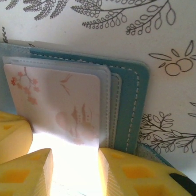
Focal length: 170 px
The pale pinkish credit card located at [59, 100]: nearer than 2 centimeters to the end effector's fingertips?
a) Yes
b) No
b)
